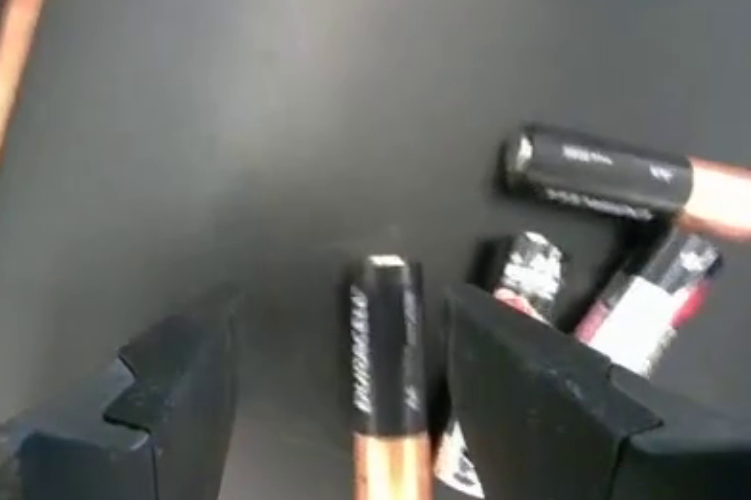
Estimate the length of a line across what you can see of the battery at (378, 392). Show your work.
Actual size ~ 1.3 cm
Opposite edges: (353, 393), (424, 391)
Size in pixels = sqrt((424 - 353)**2 + (393 - 391)**2) = 71 px
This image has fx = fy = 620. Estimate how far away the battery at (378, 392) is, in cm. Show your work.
Depth = focal length * actual size / size in pixels = 620 * 1.3 / 71 = 11.4 cm
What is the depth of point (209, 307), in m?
0.090
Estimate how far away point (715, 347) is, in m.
0.131
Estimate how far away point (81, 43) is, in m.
0.130
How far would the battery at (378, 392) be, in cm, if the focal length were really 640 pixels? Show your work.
Depth = focal length * actual size / size in pixels = 640 * 1.3 / 71 = 11.7 cm
